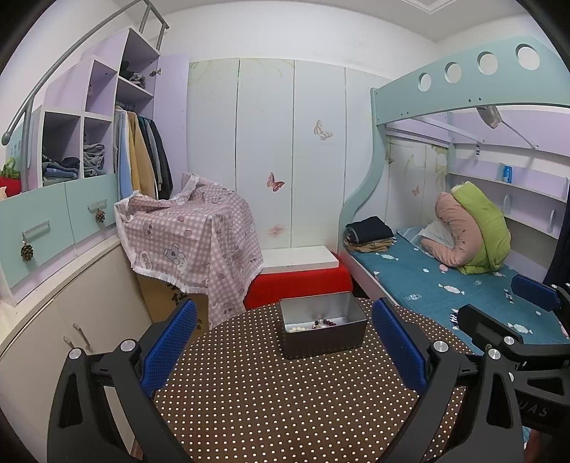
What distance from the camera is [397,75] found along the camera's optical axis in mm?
1347

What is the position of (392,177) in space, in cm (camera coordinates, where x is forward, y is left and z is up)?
(163.1, -87.7, 51.2)

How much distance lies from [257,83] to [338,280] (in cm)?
150.5

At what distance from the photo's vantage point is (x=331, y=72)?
4.292 ft

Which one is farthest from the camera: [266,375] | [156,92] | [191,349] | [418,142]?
[418,142]

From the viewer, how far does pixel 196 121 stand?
1310mm

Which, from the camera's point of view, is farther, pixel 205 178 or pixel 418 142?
pixel 418 142

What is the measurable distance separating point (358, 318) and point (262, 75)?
1627 mm

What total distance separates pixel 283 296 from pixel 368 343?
3.518 ft

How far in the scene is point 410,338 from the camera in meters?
0.073

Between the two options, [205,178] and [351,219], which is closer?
[205,178]

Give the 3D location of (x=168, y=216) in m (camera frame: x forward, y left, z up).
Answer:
(0.836, 0.500, 0.097)

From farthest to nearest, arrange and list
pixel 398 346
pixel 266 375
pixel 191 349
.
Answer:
1. pixel 191 349
2. pixel 266 375
3. pixel 398 346

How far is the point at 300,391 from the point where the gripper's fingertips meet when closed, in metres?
0.245

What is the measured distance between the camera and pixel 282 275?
4.481 ft

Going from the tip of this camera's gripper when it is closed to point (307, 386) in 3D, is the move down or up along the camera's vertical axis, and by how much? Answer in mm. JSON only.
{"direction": "down", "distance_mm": 194}

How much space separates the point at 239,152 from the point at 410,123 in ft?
4.604

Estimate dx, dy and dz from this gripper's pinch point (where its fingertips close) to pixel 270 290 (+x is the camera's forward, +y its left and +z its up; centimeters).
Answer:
(124.0, 10.1, -29.3)

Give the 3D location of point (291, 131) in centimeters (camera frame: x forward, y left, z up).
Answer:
(143.8, -3.8, 76.5)

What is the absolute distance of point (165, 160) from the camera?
121.6cm

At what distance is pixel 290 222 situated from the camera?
1657 mm

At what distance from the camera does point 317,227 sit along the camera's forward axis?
169.8 centimetres

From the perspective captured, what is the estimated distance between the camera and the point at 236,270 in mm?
1049

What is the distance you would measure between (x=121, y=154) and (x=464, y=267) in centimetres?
210.8

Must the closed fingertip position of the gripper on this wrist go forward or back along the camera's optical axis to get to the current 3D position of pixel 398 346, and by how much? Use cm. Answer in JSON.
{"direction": "back", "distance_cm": 5.1}

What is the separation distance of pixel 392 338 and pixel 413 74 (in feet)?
4.751
